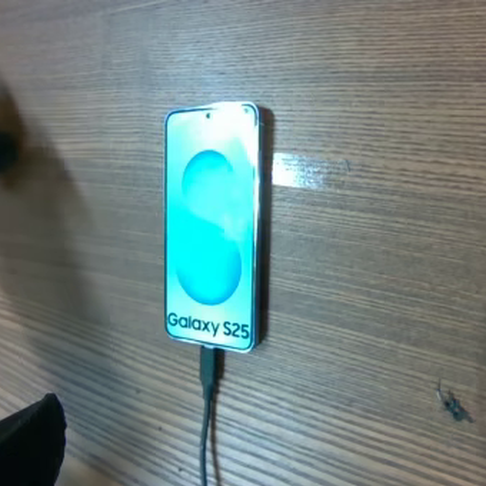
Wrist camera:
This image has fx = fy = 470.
how far is the phone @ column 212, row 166 away from the gripper tips
Roughly is fine.
It's 21 cm.
